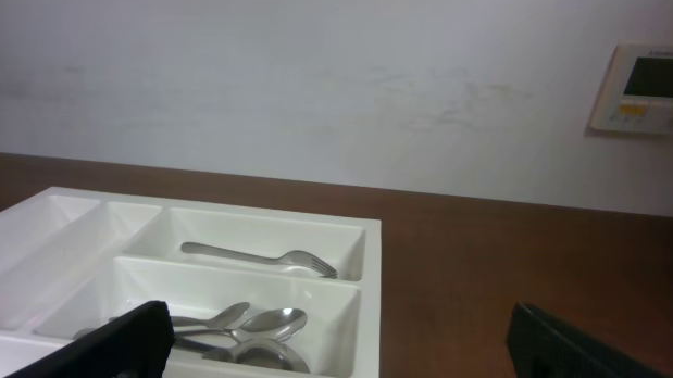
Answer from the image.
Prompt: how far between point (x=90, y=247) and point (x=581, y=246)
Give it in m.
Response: 0.640 m

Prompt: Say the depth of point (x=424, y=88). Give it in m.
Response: 0.558 m

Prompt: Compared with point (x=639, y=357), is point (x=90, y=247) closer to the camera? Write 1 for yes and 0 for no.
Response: 0

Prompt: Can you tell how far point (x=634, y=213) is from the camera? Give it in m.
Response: 0.601 m

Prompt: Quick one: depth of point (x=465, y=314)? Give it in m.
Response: 0.360 m

